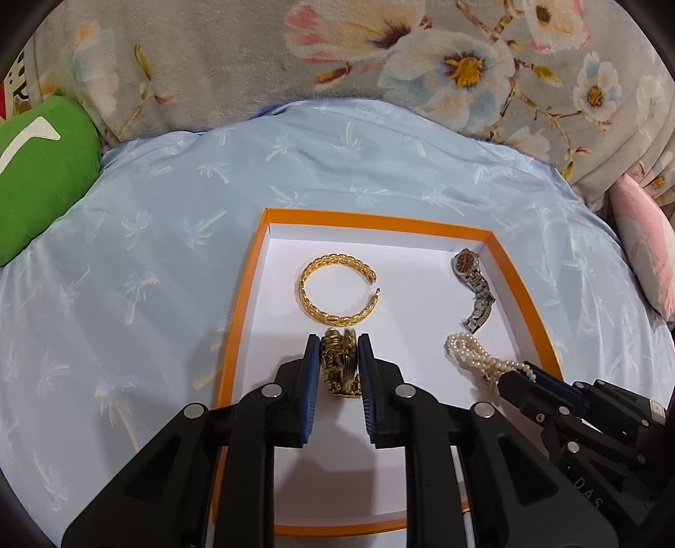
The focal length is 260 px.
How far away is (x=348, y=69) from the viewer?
280 millimetres

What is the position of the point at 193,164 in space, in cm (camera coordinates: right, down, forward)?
(-17.2, -13.0, 25.6)

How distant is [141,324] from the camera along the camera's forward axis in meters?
0.143

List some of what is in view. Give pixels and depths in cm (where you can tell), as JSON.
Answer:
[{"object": "gold watch", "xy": [340, 371], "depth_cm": 13.0}, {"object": "gold bangle", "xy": [338, 291]}, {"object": "bed", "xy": [148, 236], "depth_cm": 19.2}, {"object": "orange box", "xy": [244, 295], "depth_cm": 14.5}]

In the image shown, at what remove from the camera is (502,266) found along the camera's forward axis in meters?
0.194

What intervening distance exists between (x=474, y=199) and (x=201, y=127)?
41.4cm

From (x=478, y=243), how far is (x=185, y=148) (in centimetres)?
38.0

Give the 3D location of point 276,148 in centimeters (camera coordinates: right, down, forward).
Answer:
(-7.5, -15.5, 28.9)

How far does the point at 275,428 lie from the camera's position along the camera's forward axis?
0.218 feet

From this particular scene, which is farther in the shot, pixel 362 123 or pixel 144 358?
pixel 362 123

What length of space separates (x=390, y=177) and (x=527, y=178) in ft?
0.857

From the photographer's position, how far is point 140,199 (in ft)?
0.705

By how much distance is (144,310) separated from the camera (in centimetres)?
15.0

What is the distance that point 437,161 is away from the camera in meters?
0.291

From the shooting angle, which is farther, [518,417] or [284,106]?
[284,106]

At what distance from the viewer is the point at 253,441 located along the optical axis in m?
0.056

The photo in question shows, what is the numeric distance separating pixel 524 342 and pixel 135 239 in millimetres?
348

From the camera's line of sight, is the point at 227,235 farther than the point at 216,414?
Yes
